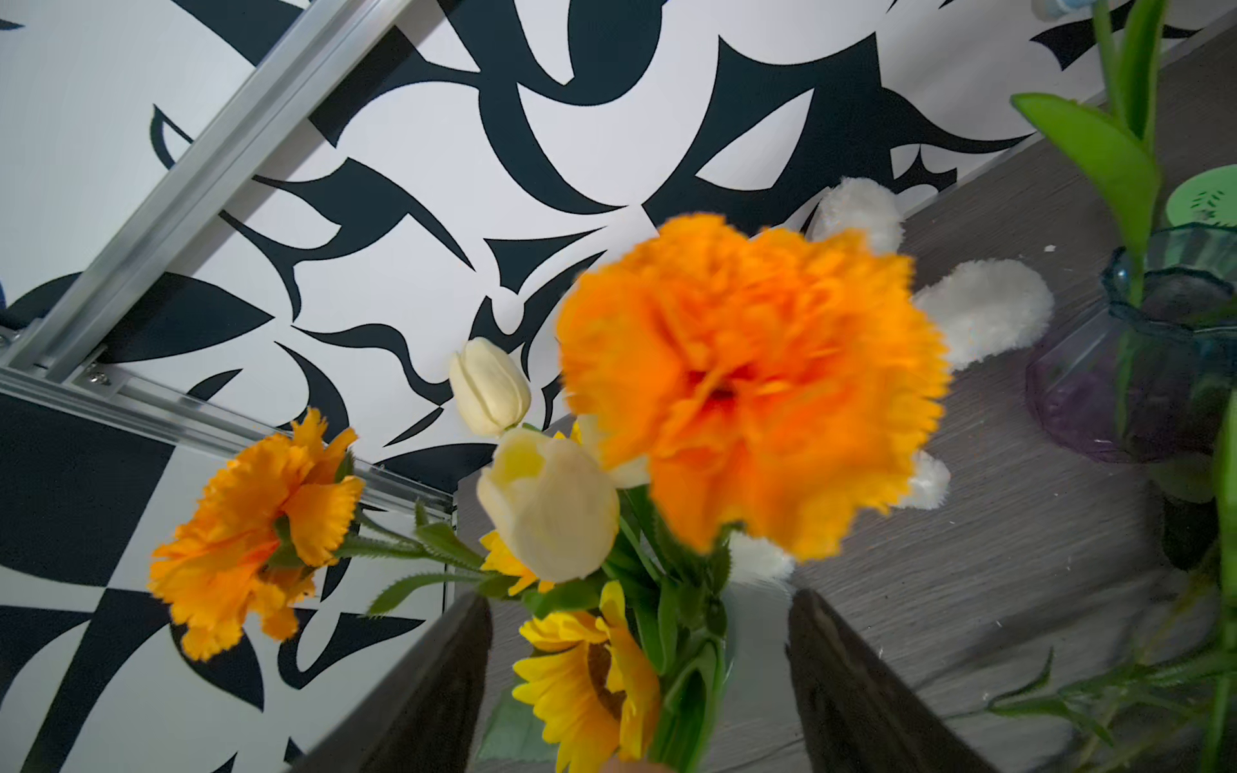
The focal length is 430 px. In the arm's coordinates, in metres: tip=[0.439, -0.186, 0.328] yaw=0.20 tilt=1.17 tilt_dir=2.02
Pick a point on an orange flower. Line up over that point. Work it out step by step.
Orange flower: at (750, 381)
Going straight down, the gripper lands at: (841, 681)
Error right in the picture ~ 0.039 m (as if seen from straight overhead; perspective puts the point's pixel left of the landing spot)
Error up in the picture ~ 0.034 m
Picture right, in the arm's axes = (cos(yaw), sin(yaw)) = (cos(0.20), sin(0.20)) = (0.980, 0.199)
Picture up, in the arm's axes = (-sin(yaw), cos(yaw)) = (-0.199, 0.980)
Move = error right * picture right + error up * picture up = 0.039 * (0.980, 0.199) + 0.034 * (-0.199, 0.980) = (0.031, 0.041) m
Goal = tip + move = (0.439, -0.186) + (0.031, 0.041) = (0.470, -0.145) m
Distance to move = sqrt(0.031**2 + 0.041**2) = 0.051 m
Lined up to begin with (within 0.02 m)? 0.051 >= 0.02, so no
